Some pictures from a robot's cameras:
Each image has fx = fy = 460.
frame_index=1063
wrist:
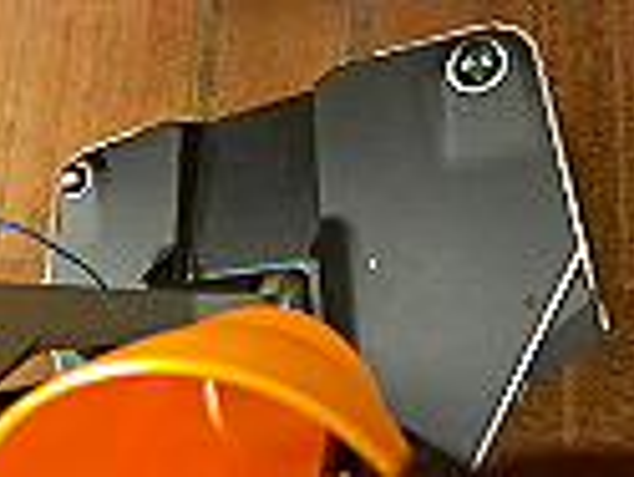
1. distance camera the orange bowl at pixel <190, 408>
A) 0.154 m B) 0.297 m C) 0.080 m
A)
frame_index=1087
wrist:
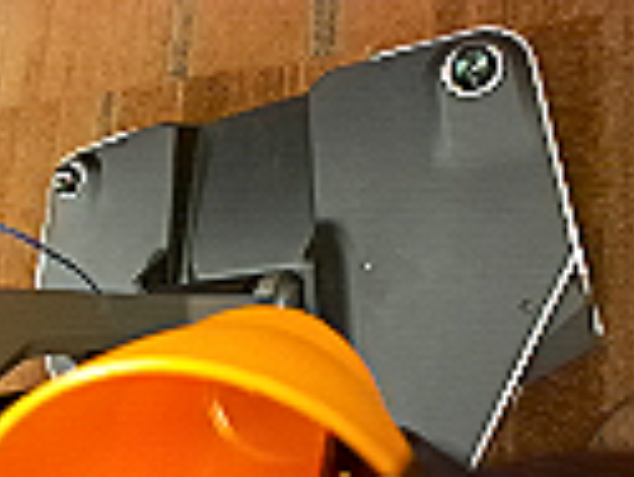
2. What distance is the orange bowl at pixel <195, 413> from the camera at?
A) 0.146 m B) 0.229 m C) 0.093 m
A)
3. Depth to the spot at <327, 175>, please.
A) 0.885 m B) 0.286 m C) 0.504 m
C)
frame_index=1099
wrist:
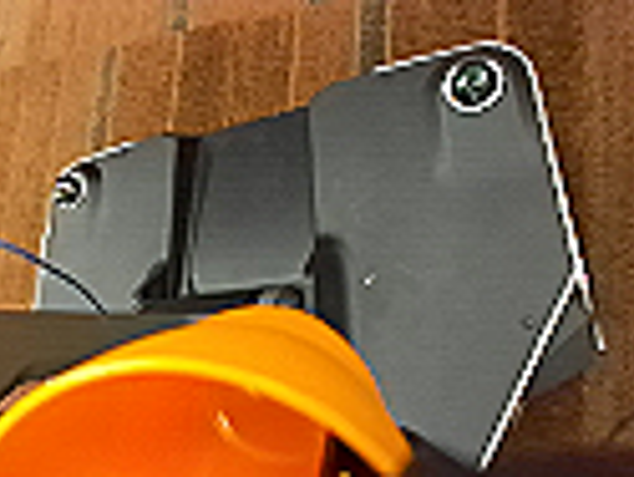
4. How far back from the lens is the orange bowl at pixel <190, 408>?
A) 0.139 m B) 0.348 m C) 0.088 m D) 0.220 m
A)
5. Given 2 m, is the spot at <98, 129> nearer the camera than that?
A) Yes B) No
A)
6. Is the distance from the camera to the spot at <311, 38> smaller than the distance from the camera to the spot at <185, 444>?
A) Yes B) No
B)
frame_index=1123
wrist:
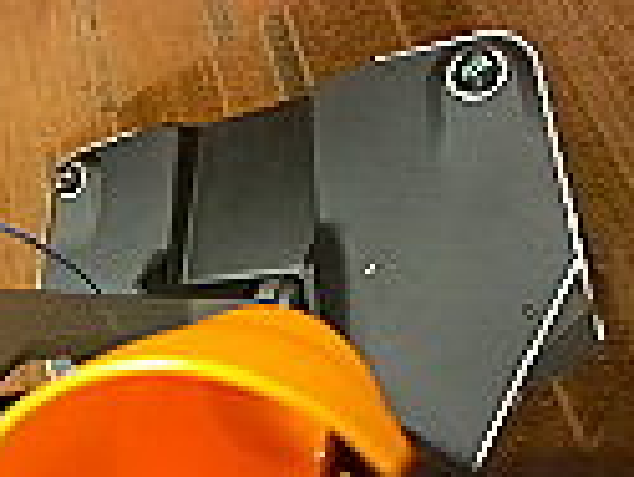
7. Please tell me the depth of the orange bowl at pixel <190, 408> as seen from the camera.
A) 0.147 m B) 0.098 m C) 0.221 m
A)
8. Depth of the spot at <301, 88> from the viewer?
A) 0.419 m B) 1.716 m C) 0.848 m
C)
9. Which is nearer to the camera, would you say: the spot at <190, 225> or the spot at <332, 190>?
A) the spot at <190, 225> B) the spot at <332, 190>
B)
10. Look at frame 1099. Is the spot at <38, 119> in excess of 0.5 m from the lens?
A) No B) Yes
B)
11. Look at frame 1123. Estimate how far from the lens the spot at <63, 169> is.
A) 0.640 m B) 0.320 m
A)
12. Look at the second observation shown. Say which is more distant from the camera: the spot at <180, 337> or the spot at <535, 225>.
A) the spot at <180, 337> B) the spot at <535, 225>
B)
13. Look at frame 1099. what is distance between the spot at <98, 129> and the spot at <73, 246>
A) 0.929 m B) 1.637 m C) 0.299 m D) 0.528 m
D)
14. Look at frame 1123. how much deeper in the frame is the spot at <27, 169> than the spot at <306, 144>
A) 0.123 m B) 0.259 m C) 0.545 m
C)
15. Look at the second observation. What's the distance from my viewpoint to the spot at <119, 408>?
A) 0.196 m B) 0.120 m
B)
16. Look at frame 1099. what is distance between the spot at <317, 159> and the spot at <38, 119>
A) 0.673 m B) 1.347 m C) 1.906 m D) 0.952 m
D)
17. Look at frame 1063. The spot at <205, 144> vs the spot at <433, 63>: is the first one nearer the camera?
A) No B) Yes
A)
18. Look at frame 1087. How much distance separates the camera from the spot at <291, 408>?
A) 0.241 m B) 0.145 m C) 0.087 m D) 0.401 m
B)
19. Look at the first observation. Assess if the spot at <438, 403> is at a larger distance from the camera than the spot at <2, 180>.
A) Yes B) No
B)
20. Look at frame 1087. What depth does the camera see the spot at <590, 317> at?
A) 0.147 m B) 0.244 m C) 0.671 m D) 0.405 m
D)
